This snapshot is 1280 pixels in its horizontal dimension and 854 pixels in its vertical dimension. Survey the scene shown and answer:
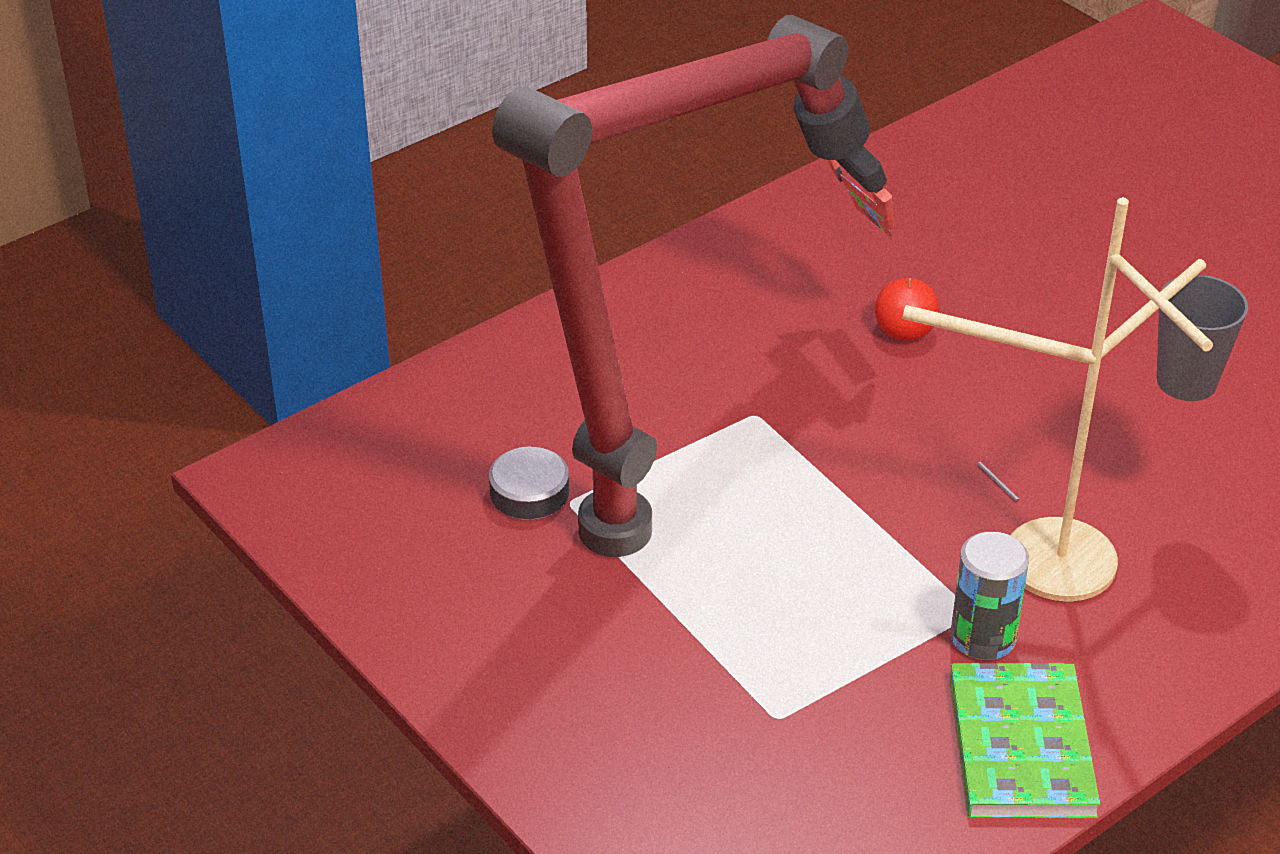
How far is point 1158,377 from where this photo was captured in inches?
91.30

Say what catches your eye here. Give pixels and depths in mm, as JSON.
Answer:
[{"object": "card", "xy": [865, 205], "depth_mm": 2563}, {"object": "can", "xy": [989, 595], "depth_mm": 2228}]

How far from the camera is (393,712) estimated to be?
2.25 metres

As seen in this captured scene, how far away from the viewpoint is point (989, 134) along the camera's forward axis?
2978 millimetres

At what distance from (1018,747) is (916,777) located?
0.10 meters

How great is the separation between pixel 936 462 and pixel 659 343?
0.36m

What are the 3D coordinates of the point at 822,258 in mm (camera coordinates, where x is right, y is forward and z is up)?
(221, 2783, 204)

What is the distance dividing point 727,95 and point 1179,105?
1.03 m

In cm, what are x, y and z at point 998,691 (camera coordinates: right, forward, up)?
(34.9, 223.8, -25.7)

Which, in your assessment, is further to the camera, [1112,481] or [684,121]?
[684,121]

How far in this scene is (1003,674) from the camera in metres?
2.25

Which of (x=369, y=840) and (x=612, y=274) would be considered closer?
(x=612, y=274)

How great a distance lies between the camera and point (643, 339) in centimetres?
266.8

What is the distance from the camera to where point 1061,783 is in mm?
2153

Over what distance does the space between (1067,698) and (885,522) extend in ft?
1.01

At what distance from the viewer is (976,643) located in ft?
7.47

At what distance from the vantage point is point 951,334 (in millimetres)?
2676
